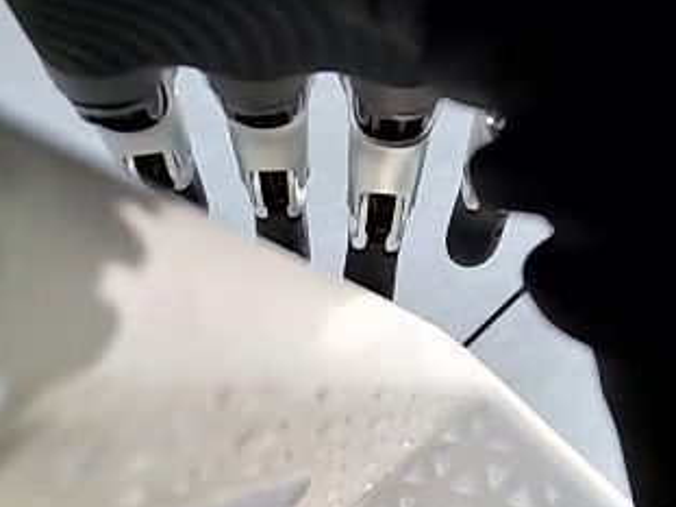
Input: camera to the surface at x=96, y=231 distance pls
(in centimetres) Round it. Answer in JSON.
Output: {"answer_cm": 6}
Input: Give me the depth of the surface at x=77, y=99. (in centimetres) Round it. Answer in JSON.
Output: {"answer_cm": 13}
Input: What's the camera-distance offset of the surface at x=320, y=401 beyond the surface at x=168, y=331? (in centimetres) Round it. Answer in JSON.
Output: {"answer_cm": 4}
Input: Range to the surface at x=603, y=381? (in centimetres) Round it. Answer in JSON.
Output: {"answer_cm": 6}
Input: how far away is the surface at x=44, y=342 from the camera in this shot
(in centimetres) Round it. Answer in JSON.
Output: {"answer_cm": 6}
